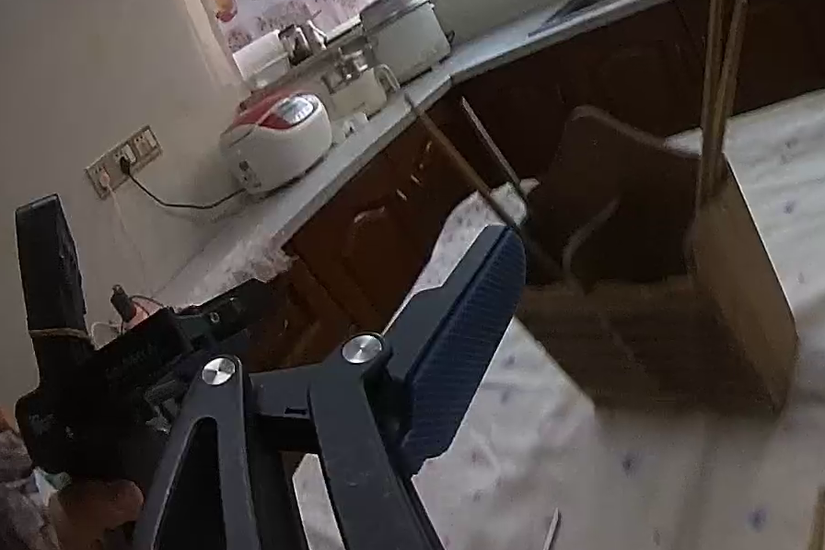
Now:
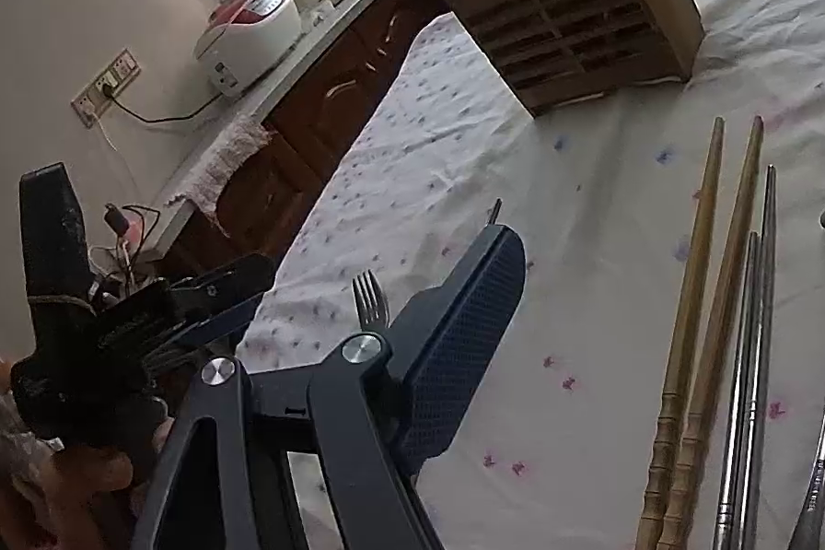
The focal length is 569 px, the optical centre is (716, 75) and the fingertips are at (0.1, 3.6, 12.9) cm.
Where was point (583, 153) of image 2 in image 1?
[658, 486]
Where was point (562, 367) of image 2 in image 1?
out of view
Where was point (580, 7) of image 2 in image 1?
[660, 340]
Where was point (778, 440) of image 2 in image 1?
out of view
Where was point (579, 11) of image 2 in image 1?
[659, 342]
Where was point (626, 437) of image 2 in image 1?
out of view
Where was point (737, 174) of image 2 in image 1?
out of view
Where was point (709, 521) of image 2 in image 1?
out of view
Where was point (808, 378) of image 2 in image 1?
out of view
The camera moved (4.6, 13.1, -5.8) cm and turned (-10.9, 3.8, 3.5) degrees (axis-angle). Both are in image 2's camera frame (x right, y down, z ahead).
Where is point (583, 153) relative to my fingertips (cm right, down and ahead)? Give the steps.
Same point in image 1: (658, 486)
Lens distortion: too large to triangulate
Estimated depth ~ 35.2 cm
Right of the camera ~ -8.5 cm
Down from the camera ~ 4.9 cm
From the fingertips = (right, down, depth) - fingertips = (-8.5, 4.9, 35.2) - (0.1, 3.6, 12.9) = (-8.6, 1.3, 22.3) cm
Between the fingers? no
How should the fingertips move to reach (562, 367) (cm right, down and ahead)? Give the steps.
Same point in image 1: out of view, so can't triangulate
Estimated depth ~ 22.5 cm
Right of the camera ~ -7.0 cm
Down from the camera ~ 13.1 cm
From the fingertips = (right, down, depth) - fingertips = (-7.0, 13.1, 22.5) - (0.1, 3.6, 12.9) = (-7.1, 9.5, 9.6) cm
Between the fingers? no
